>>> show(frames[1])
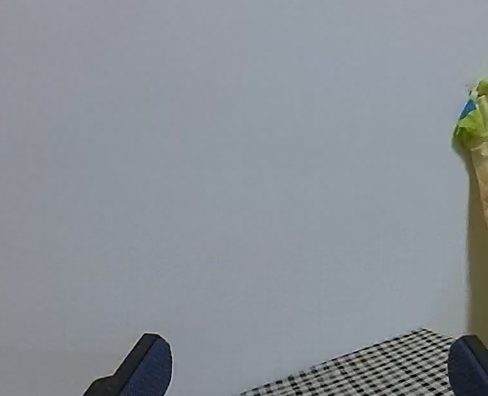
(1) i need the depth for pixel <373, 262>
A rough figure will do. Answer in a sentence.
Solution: The distance from the camera to pixel <373, 262> is 18 inches.
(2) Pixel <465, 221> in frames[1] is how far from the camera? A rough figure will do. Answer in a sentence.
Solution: The distance between the lens and pixel <465, 221> in frames[1] is 19 inches.
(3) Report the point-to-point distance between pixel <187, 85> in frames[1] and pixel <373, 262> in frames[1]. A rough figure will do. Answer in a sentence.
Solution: The actual distance between pixel <187, 85> in frames[1] and pixel <373, 262> in frames[1] is close to 12 inches.
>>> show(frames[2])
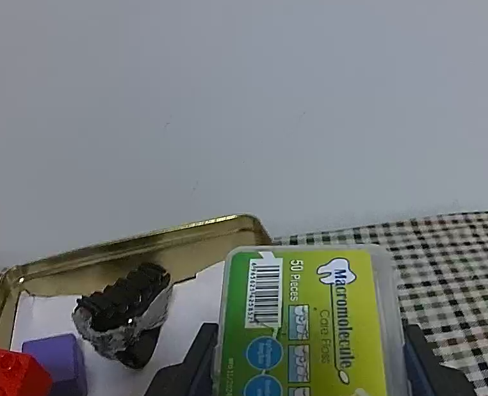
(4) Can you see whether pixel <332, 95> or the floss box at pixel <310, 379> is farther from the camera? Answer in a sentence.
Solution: Checking pixel <332, 95> against the floss box at pixel <310, 379>, the farther from the camera turns out to be pixel <332, 95>.
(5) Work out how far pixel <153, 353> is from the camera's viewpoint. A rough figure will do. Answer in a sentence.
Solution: From where the picture was taken, pixel <153, 353> is about 9 inches away.
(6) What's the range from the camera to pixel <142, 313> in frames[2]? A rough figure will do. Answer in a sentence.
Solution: In camera coordinates, pixel <142, 313> in frames[2] has a depth of 9 inches.
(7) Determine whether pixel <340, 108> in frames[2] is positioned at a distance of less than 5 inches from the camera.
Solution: No.
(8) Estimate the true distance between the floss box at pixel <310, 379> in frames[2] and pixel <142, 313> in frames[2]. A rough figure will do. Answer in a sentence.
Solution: distance from the floss box at pixel <310, 379> in frames[2] to pixel <142, 313> in frames[2] is roughly 6 inches
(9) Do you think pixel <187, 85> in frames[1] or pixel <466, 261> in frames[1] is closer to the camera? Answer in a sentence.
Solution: Of pixel <187, 85> in frames[1] and pixel <466, 261> in frames[1], nearest the camera position is pixel <187, 85> in frames[1].
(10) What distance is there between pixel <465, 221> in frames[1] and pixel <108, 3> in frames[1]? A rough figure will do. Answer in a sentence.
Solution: The straight-line distance between pixel <465, 221> in frames[1] and pixel <108, 3> in frames[1] is 21 inches.
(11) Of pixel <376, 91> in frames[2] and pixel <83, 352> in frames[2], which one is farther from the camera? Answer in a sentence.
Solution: Looking at pixel <83, 352> in frames[2] and pixel <376, 91> in frames[2], the one further back is pixel <376, 91> in frames[2].
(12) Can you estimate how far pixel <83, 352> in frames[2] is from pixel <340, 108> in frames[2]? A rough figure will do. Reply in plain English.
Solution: Straight-line distance, pixel <340, 108> in frames[2] to pixel <83, 352> in frames[2]: 10 inches.
